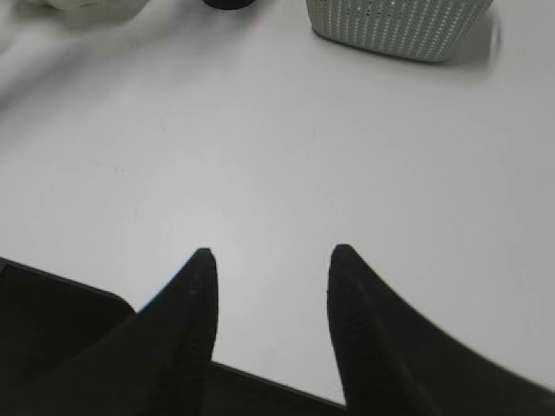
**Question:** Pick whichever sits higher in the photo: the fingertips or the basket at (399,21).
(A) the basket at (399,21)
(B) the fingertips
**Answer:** (A)

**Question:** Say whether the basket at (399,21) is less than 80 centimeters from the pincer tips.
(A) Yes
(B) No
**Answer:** (A)

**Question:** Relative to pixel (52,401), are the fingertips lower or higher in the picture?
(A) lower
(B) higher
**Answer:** (B)

